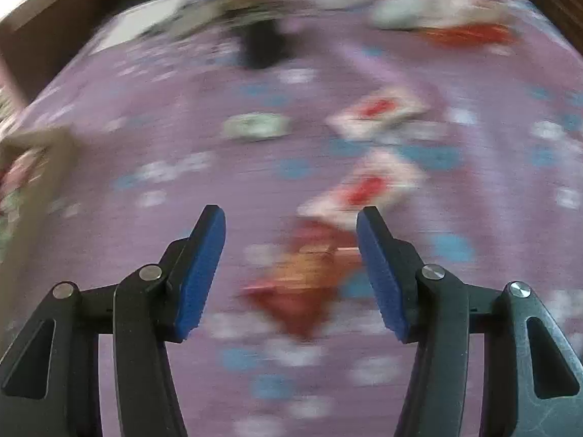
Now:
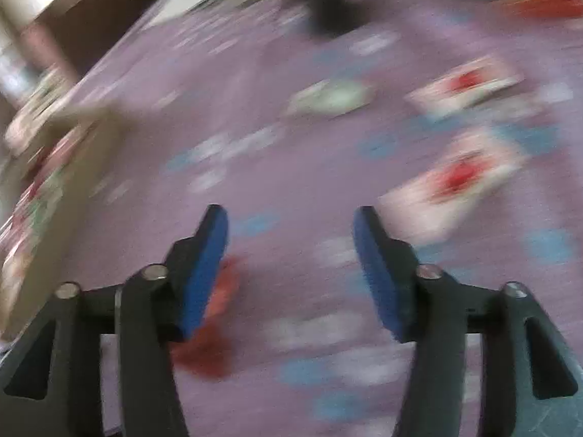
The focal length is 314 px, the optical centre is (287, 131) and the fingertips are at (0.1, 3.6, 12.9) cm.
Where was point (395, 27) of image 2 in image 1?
[322, 58]
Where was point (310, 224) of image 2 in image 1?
[239, 233]
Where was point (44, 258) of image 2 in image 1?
[6, 273]
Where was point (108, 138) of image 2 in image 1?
[62, 160]
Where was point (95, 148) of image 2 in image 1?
[50, 169]
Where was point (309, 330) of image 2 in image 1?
[241, 321]
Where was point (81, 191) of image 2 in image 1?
[38, 210]
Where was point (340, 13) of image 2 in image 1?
[272, 46]
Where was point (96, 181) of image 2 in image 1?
[51, 200]
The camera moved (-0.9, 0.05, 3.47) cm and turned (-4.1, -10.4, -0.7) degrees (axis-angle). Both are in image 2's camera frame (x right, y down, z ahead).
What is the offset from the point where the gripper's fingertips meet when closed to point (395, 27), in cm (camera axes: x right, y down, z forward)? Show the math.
Same point in image 1: (322, 58)
Lens distortion: too large to triangulate
Depth ~ 27.7 cm
Right of the camera ~ 10.4 cm
Down from the camera ~ -10.0 cm
Offset = (right, down, depth) - fingertips = (10.4, -10.0, 27.7) - (0.1, 3.6, 12.9) = (10.3, -13.6, 14.8) cm
Would closing now pinch that exact spot? no
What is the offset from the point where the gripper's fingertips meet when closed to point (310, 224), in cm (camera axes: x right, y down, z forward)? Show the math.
Same point in image 1: (239, 233)
Lens distortion: too large to triangulate
Depth ~ 18.3 cm
Right of the camera ~ 1.4 cm
Down from the camera ~ 5.6 cm
Offset = (right, down, depth) - fingertips = (1.4, 5.6, 18.3) - (0.1, 3.6, 12.9) = (1.3, 2.0, 5.4) cm
Would closing now pinch that exact spot? no
